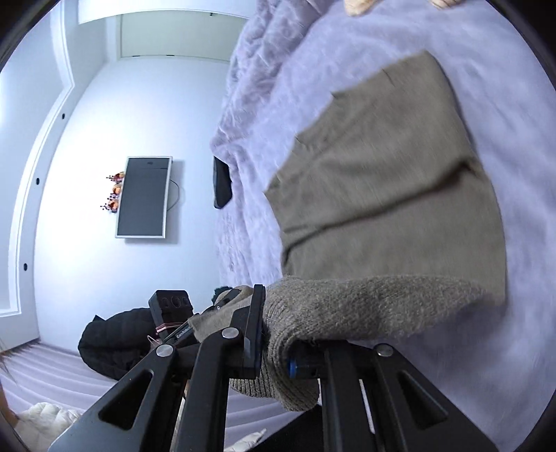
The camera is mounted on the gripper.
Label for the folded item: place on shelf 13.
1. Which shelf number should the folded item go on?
The folded item should go on shelf 13.
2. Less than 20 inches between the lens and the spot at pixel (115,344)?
no
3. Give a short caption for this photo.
Gripper handling clothing on a bed
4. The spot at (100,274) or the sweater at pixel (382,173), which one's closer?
sweater at pixel (382,173)
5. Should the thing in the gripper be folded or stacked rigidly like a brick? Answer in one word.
Folded
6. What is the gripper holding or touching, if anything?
Part of an olive-grey garment
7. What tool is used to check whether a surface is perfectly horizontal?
A spirit level
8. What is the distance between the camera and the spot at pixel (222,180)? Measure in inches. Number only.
35.8
